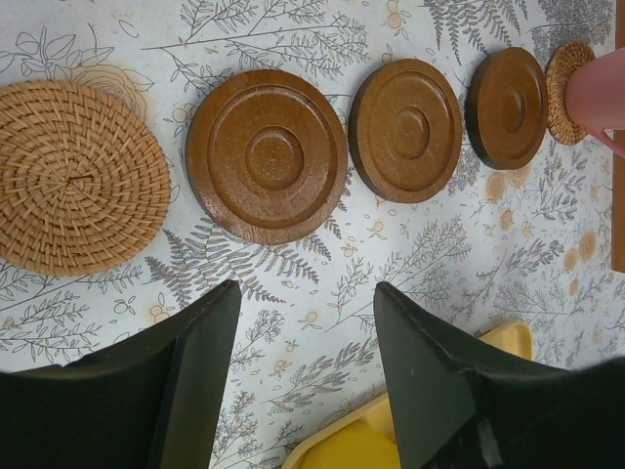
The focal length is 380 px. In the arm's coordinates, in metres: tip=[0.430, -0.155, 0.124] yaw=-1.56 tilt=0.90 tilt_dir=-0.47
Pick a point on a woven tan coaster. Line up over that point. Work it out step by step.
Woven tan coaster: at (85, 183)
Going straight down, the gripper lands at: (221, 252)
Gap right in the image ≈ -0.074 m
Gap up in the image ≈ 0.042 m
Image right, in the arm's axes = (cos(yaw), sin(yaw)) = (cos(-1.56), sin(-1.56)) = (0.011, -1.000)
Image up, in the arm's axes = (-sin(yaw), cos(yaw)) = (1.000, 0.011)
Move = gap right × image right + gap up × image up = -0.074 × (0.011, -1.000) + 0.042 × (1.000, 0.011) = (0.041, 0.074) m
New position = tip + move = (0.430, -0.155) + (0.041, 0.074) = (0.471, -0.081) m
Length of the move = √(0.041² + 0.074²) = 0.085 m
Already lined up (within 0.02 m)? 0.085 ≥ 0.02, so no
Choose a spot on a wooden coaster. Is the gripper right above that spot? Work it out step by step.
Wooden coaster: at (268, 147)
Going straight down, the gripper lands at: (221, 252)
Gap right in the image ≈ 0.029 m
Gap up in the image ≈ 0.067 m
Image right, in the arm's axes = (cos(yaw), sin(yaw)) = (cos(-1.56), sin(-1.56)) = (0.011, -1.000)
Image up, in the arm's axes = (-sin(yaw), cos(yaw)) = (1.000, 0.011)
Move = gap right × image right + gap up × image up = 0.029 × (0.011, -1.000) + 0.067 × (1.000, 0.011) = (0.067, -0.028) m
New position = tip + move = (0.430, -0.155) + (0.067, -0.028) = (0.497, -0.183) m
Length of the move = √(0.067² + (-0.028)²) = 0.073 m
Lined up (within 0.02 m)? 0.073 ≥ 0.02, so no
